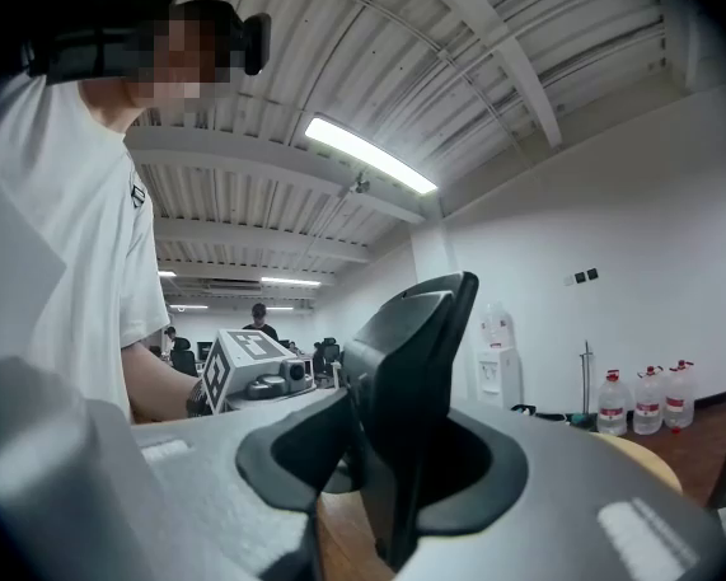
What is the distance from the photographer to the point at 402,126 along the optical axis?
1.48 meters

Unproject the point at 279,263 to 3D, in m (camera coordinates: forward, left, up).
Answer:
(4.285, 1.939, 0.625)

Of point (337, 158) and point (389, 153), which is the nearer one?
point (389, 153)

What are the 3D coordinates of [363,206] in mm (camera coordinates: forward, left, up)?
(2680, 10, 1218)

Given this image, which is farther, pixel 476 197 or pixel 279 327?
pixel 279 327

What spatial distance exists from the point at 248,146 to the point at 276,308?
386.4cm

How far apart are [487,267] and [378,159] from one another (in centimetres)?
158.3

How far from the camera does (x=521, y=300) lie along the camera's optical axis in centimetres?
155.4

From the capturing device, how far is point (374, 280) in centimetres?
370.7

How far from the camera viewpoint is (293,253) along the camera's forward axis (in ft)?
12.70

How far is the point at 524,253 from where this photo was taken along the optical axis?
1.54 m

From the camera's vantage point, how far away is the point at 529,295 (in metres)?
1.49

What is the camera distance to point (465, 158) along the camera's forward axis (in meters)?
1.80

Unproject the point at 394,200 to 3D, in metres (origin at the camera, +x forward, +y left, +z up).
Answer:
(2.218, -0.375, 1.109)

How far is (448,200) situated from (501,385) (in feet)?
7.51

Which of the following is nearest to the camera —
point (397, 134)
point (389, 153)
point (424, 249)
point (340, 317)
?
point (389, 153)

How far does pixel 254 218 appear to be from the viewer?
2.65m

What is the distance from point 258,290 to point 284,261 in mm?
1151

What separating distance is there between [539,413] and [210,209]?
15.234 ft

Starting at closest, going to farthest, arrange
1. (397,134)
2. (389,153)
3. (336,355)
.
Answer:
(389,153) < (397,134) < (336,355)

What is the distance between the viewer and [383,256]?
3443 millimetres

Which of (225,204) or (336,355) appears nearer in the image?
(225,204)

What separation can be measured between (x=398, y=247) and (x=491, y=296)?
1.70 metres
